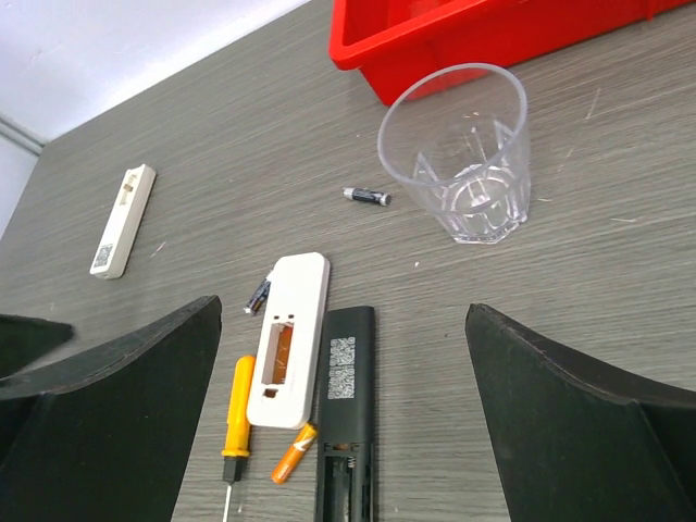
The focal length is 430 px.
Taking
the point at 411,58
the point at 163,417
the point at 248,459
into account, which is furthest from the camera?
the point at 411,58

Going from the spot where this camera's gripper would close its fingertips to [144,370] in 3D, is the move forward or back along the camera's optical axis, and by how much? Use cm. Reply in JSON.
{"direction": "back", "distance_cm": 5.3}

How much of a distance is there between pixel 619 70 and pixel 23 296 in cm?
72.1

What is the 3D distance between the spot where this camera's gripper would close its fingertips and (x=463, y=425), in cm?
14.3

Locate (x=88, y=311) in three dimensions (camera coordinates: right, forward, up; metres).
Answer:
(-0.300, 0.485, -0.059)

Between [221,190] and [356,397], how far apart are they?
28.8 cm

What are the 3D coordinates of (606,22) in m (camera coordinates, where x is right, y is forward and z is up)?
(0.182, 0.298, 0.169)

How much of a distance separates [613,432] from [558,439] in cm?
2.0

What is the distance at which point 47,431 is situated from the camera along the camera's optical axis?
0.217 ft

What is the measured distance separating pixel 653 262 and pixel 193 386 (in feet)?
0.80

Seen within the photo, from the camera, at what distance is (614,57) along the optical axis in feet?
0.98

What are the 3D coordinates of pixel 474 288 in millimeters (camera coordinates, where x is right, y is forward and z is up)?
(82, 278, -18)

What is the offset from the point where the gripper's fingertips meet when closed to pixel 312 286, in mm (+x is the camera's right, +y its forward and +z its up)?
(-25, 172, -2)

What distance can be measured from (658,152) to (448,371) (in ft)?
0.61

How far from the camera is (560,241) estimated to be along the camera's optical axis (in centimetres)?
26.4

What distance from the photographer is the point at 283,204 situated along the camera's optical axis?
1.321 ft

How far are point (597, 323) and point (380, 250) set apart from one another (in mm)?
153

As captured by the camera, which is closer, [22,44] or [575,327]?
[575,327]

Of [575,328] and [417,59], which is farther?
[417,59]

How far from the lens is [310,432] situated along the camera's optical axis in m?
0.28

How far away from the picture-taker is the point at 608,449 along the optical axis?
67mm

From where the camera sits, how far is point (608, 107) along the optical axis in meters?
0.29

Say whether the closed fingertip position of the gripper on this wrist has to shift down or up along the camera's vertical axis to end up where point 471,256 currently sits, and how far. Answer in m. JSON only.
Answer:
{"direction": "up", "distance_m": 0.021}

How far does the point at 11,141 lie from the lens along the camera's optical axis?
797mm

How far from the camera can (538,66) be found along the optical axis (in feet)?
1.07

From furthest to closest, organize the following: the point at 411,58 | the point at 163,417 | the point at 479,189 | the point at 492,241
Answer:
the point at 411,58 → the point at 492,241 → the point at 479,189 → the point at 163,417

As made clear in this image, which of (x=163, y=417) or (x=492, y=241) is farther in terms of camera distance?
(x=492, y=241)
